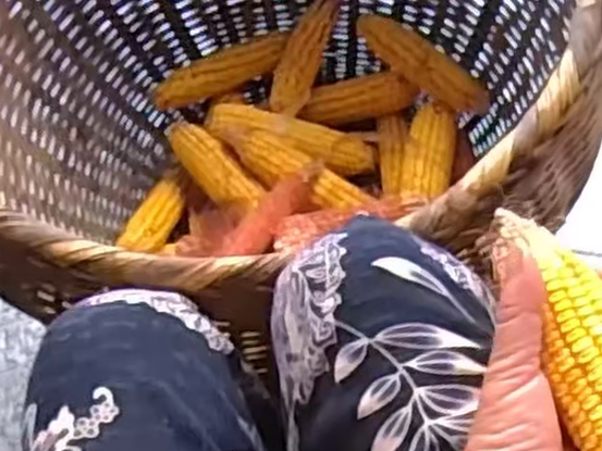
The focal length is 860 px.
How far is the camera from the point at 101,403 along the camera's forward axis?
16.57 inches

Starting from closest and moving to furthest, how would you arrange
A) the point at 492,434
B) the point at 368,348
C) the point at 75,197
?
the point at 492,434
the point at 368,348
the point at 75,197

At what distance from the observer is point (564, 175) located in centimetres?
54.6

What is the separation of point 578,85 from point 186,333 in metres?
0.280

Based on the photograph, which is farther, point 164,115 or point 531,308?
point 164,115

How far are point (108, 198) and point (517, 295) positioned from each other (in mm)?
594

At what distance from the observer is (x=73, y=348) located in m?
0.435

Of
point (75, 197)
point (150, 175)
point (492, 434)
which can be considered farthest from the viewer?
point (150, 175)

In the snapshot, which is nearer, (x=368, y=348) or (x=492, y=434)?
(x=492, y=434)

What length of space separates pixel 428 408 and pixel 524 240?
0.085 meters

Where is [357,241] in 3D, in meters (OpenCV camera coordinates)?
(0.028, 0.008, 0.420)

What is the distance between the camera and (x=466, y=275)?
45.3 cm

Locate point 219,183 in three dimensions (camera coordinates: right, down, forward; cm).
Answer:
(-7.4, -4.0, 84.1)

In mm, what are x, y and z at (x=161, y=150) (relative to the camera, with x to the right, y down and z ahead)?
(-138, -76, 922)

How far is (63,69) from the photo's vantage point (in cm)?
84.5

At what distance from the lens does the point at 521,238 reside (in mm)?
364

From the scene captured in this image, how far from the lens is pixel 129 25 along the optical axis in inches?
34.73

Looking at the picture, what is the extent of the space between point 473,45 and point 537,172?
1.194 ft

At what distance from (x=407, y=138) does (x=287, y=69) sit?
0.141 meters

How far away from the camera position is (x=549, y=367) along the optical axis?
33.9cm

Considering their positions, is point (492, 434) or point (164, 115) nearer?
point (492, 434)

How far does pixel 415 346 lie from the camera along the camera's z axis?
38.8cm

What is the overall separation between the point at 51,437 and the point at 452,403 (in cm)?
18.5
